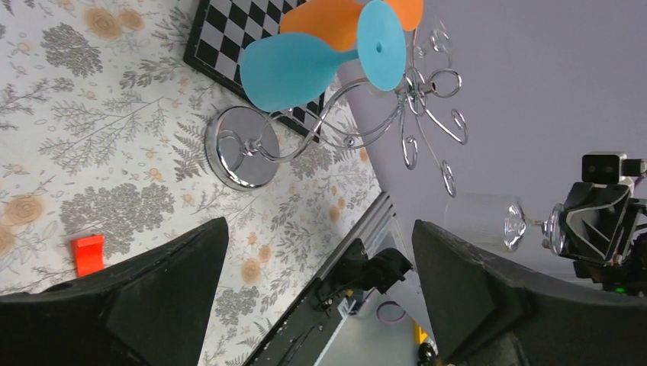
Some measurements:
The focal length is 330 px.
Q1. Tell me which way, left or right, the TCP should go for the small red block.
A1. left

Q2. How far must the jaws travel forward to reach the level of the small red block?
A2. 9.7 centimeters

